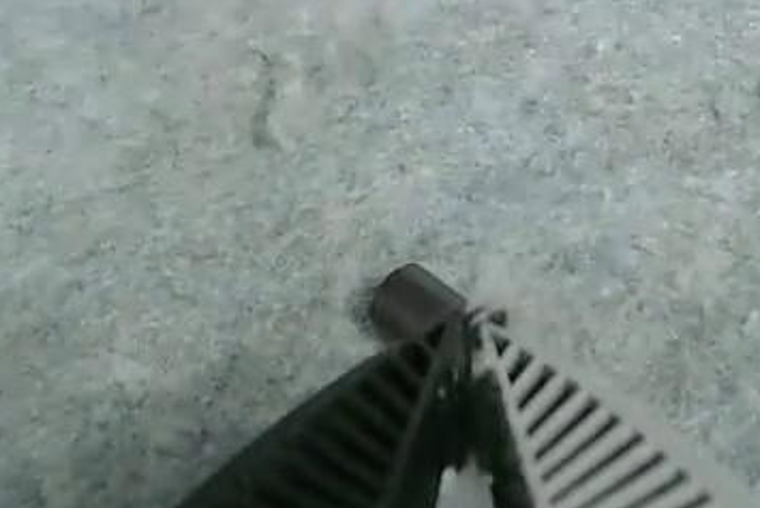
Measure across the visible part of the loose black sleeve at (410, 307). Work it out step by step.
Actual size: about 1.9 cm
Endpoints: (375, 330), (445, 285)
Size in pixels = sqrt((445 - 375)^2 + (330 - 285)^2) = 83 px
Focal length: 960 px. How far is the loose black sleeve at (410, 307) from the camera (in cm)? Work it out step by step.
Distance from the camera = focal length * actual size / size in pixels = 960 * 1.9 / 83 = 22.0 cm
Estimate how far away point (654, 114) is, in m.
0.273
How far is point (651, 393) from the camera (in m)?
0.212
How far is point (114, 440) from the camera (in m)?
0.211
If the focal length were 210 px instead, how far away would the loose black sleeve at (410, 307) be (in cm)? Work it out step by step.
Distance from the camera = focal length * actual size / size in pixels = 210 * 1.9 / 83 = 4.8 cm
